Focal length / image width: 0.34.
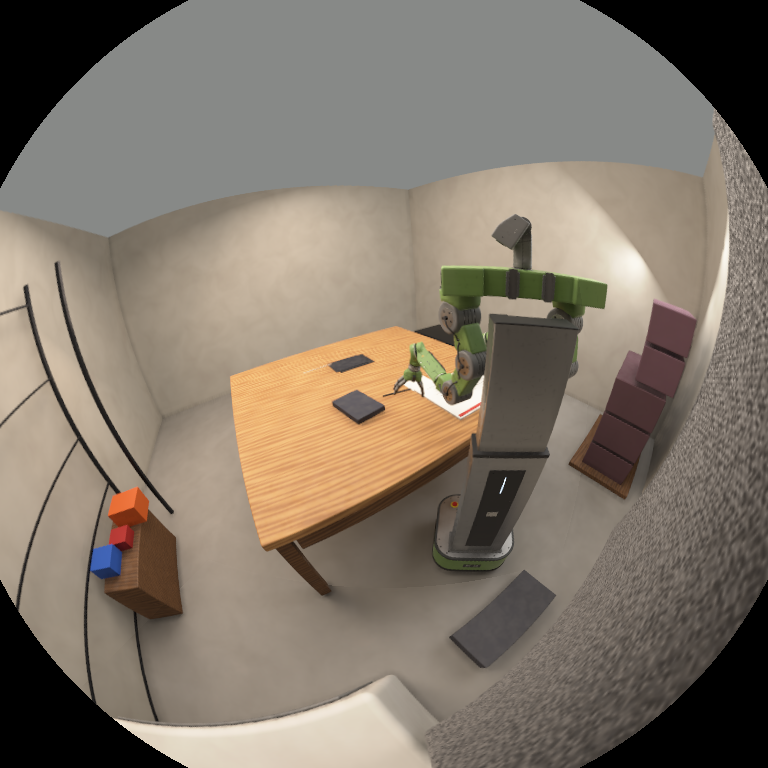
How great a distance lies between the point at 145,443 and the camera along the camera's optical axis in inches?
84.59

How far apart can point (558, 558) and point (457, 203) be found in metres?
4.220

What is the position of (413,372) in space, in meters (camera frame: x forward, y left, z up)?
(1.239, -0.141, 0.055)

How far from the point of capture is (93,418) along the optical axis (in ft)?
4.042

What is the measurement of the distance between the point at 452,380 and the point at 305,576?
1134 millimetres

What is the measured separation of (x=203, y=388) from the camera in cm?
319.7

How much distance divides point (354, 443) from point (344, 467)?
0.163 metres

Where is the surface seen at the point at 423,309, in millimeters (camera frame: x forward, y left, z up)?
(4622, -729, 1375)

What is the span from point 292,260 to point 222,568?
366.8 centimetres

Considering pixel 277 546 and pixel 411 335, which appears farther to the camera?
pixel 411 335

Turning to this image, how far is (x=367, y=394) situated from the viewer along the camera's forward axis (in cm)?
164.0

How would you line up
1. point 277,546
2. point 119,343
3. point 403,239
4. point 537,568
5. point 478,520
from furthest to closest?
point 403,239 > point 119,343 > point 537,568 > point 478,520 > point 277,546

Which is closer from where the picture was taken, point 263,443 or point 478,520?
point 478,520

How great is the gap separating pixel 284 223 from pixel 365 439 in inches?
130.54

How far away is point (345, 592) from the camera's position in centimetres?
116.7

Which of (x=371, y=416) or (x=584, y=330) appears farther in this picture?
(x=584, y=330)

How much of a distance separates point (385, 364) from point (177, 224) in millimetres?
3302

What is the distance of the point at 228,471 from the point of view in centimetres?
207.3

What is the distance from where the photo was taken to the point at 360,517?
0.986m

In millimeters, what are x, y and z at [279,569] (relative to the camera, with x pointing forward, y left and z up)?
(1283, 675, -1198)

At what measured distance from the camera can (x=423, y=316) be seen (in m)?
4.693

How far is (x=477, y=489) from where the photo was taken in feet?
2.866

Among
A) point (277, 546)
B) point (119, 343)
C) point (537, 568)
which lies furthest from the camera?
point (119, 343)
